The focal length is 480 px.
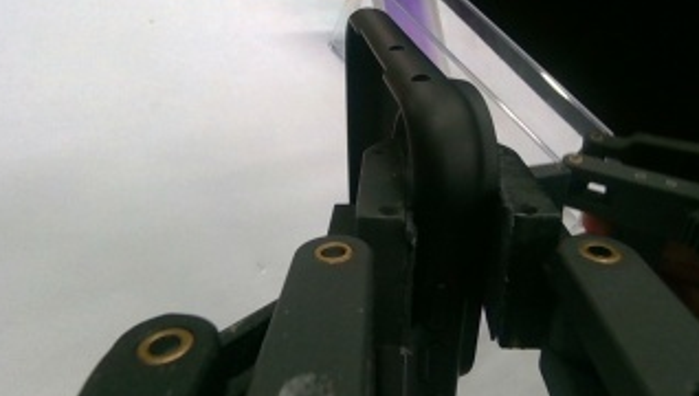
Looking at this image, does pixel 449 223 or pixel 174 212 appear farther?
pixel 174 212

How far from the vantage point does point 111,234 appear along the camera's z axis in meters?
0.23

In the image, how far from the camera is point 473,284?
0.09 m

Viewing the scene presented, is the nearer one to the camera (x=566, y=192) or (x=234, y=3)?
(x=566, y=192)

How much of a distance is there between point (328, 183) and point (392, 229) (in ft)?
0.74

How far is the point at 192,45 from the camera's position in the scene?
337 millimetres

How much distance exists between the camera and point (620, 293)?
60mm

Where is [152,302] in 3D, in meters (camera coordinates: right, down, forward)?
(-0.085, 0.045, 0.216)

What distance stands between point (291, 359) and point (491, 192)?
0.05 metres

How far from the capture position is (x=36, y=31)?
0.29 meters

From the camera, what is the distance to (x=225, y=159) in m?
0.28

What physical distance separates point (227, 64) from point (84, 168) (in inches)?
5.12

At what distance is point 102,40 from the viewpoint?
30.5cm

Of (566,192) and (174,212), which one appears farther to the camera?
(174,212)

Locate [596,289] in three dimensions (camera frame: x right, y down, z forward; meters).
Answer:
(0.033, 0.012, 0.061)

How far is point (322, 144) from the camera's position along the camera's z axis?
0.32m

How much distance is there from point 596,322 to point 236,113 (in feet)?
0.93

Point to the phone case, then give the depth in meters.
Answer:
(438, 150), 0.084 meters
